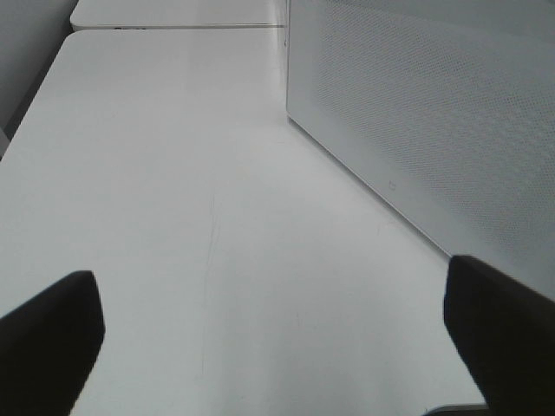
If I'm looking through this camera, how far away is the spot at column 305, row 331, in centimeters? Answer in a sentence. The spot at column 305, row 331 has a depth from the camera of 36.5 centimeters.
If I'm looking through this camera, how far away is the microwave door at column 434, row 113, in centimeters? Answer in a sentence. The microwave door at column 434, row 113 has a depth from the camera of 34.6 centimeters.
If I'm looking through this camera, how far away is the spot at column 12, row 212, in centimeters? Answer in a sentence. The spot at column 12, row 212 has a depth from the camera of 45.3 centimeters.
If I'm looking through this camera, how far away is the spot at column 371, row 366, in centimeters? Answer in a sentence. The spot at column 371, row 366 has a depth from the camera of 34.6 centimeters.
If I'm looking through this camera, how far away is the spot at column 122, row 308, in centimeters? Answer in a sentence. The spot at column 122, row 308 has a depth from the camera of 38.1 centimeters.
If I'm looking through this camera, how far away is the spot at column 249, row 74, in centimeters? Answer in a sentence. The spot at column 249, row 74 has a depth from the camera of 60.9 centimeters.
